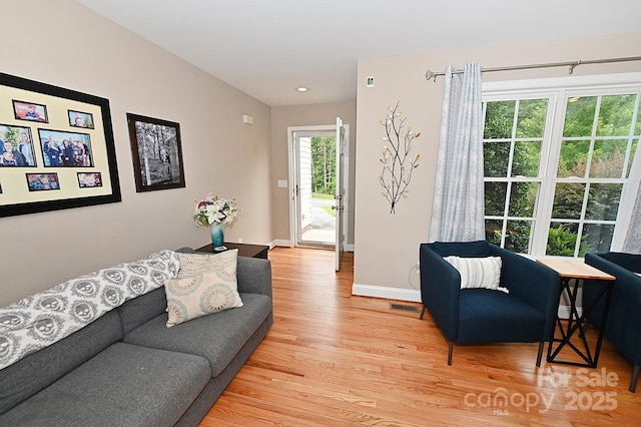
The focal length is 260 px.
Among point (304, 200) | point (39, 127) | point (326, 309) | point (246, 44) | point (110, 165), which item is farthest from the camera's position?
point (304, 200)

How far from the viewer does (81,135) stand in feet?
5.70

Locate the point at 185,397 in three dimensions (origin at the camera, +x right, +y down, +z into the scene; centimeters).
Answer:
(-69, 94, 130)

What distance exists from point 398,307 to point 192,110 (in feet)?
10.0

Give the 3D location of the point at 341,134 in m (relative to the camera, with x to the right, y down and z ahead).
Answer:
(0.30, -1.16, 3.79)

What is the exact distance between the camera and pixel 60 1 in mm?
1587

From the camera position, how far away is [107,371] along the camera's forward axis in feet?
4.43

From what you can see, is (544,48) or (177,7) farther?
(544,48)

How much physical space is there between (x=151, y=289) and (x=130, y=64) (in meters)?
1.77

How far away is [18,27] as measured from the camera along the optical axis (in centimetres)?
142

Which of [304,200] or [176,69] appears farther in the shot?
[304,200]

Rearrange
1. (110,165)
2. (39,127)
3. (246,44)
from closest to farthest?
(39,127)
(110,165)
(246,44)

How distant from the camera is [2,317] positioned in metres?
1.21

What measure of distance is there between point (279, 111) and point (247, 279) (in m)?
3.38

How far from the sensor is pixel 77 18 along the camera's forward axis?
168cm

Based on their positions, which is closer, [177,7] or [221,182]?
[177,7]

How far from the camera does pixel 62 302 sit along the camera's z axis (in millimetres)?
1391

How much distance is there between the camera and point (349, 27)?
2.02m

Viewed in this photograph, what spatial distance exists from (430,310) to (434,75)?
221cm

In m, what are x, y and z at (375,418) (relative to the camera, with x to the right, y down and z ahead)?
(0.33, 1.24, 1.55)

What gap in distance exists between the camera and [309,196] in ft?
17.1

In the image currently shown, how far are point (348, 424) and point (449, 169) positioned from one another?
7.39 feet

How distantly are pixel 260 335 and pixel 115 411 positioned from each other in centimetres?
116
